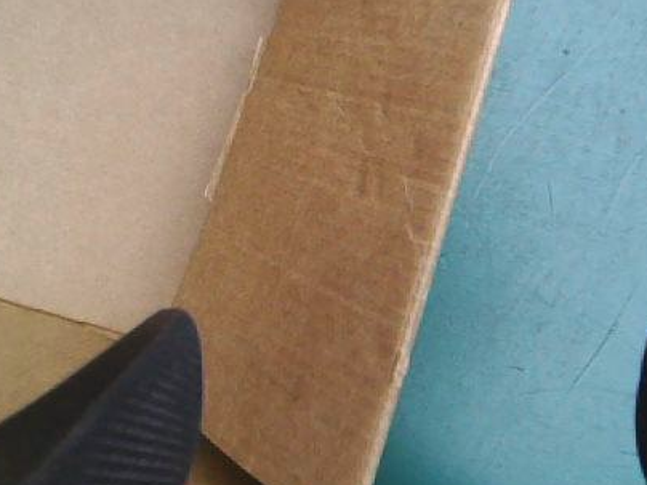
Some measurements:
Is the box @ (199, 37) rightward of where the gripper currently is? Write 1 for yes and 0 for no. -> 0
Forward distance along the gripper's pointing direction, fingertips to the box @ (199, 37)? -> Roughly 18.5 centimeters
